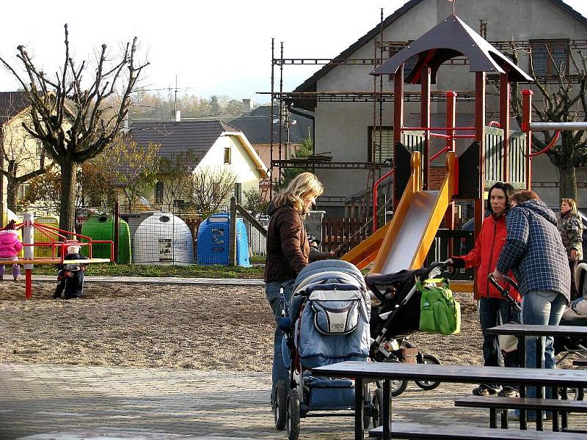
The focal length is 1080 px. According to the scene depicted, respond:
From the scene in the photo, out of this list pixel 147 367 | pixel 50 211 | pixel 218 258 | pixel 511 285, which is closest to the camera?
pixel 511 285

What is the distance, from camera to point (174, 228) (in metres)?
34.6

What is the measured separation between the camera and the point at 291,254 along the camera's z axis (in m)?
8.27

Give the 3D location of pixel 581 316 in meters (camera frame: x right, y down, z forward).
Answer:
(2.68, 0.90, 10.05)

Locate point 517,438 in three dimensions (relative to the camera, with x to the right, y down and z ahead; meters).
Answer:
(1.13, 1.10, 5.44)

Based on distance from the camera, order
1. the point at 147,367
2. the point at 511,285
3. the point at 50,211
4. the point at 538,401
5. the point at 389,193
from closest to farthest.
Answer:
the point at 538,401, the point at 511,285, the point at 147,367, the point at 389,193, the point at 50,211

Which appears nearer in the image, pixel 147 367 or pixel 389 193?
pixel 147 367

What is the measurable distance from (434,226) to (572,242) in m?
1.86

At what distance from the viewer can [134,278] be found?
86.3 ft

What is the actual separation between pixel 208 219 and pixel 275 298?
956 inches

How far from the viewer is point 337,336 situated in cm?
762

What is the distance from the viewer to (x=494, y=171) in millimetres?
16531

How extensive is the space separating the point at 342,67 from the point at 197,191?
36.1ft

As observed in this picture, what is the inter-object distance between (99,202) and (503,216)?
145ft

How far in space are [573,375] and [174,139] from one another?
64.4 metres

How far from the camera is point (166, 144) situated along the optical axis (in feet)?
225

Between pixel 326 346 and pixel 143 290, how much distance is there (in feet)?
51.6

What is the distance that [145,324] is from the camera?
16359 mm

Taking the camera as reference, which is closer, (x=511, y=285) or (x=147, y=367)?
(x=511, y=285)

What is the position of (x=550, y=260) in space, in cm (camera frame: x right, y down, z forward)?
(209, 33, 877)

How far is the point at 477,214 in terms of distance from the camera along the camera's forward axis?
1581cm

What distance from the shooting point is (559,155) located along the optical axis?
34312 millimetres
